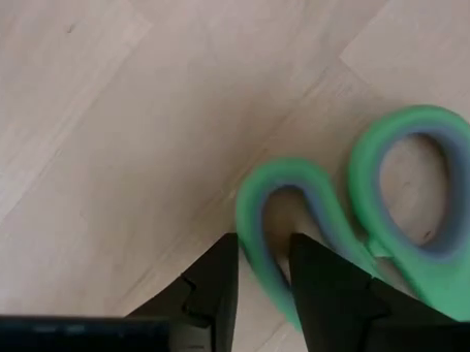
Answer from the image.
Operator: I'm trying to aim at the green-handled scissors — tell me the sideways and up/down shift. I need it in cm.
Robot: 5.4 cm to the right and 0.0 cm down
Operator: distance from camera to the green-handled scissors in cm?
Robot: 10.0 cm
